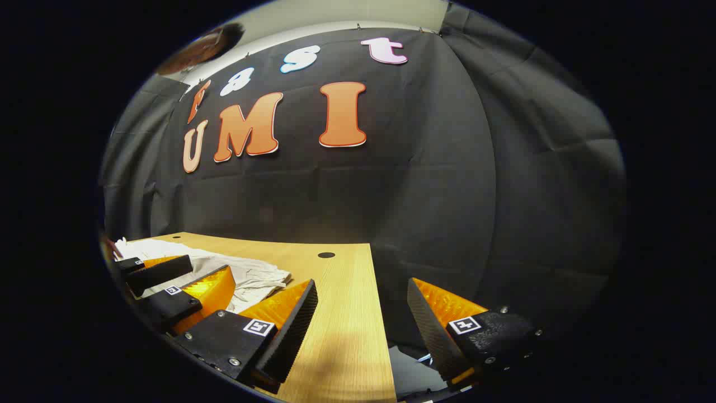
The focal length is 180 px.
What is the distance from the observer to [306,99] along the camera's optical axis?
533 mm

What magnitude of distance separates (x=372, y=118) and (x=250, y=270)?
0.615m

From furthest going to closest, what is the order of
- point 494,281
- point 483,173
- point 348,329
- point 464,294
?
1. point 483,173
2. point 464,294
3. point 494,281
4. point 348,329

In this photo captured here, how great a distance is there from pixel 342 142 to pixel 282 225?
410mm

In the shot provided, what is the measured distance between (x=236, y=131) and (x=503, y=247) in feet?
3.610

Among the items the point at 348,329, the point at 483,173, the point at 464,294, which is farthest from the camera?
the point at 483,173

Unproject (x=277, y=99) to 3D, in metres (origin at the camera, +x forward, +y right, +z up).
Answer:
(0.529, -0.325, 0.473)

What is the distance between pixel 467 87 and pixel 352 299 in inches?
34.08

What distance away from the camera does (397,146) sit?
1.855 ft

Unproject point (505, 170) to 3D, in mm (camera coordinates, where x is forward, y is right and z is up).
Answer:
(462, 512, 139)

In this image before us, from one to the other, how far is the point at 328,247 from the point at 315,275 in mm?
252

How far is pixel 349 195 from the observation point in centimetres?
60.9

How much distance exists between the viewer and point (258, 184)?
597 millimetres

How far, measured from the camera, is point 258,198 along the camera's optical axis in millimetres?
609

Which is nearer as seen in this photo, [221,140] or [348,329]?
[348,329]

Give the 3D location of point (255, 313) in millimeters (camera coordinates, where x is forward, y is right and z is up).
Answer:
(78, -65, -76)

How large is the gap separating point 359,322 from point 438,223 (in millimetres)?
469

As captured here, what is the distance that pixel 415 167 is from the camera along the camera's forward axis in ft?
1.858

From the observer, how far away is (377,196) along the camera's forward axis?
1.993 feet

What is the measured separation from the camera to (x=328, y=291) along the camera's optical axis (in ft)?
0.800

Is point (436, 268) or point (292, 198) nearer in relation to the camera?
point (436, 268)

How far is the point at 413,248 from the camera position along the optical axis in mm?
580
